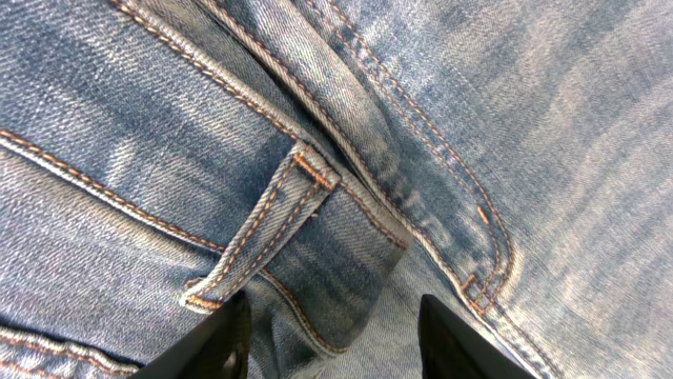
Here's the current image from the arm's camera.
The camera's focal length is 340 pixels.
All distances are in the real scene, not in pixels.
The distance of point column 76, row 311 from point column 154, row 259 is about 2.4 cm.
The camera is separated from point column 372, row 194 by 11.0 cm.
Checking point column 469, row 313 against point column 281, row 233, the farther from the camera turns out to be point column 469, row 313.
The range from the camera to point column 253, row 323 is 10.3 cm.
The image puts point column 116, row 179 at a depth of 7.9 cm.
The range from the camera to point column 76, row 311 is 8.7 cm.
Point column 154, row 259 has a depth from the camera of 8.7 cm.
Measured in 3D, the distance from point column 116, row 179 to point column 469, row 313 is 12.9 cm.
